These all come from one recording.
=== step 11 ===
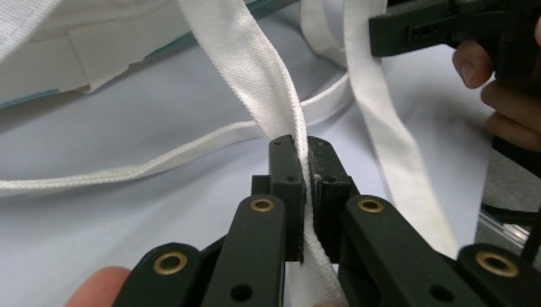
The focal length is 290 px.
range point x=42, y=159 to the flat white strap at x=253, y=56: 11 centimeters
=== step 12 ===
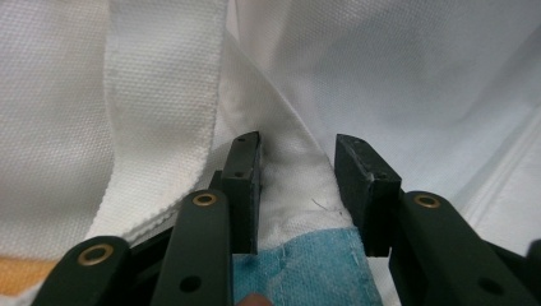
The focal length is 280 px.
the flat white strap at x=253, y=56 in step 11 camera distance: 10 centimeters
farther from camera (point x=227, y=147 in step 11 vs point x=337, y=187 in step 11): point x=227, y=147 in step 11
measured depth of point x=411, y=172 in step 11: 17 centimeters
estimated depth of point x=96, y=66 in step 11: 15 centimeters
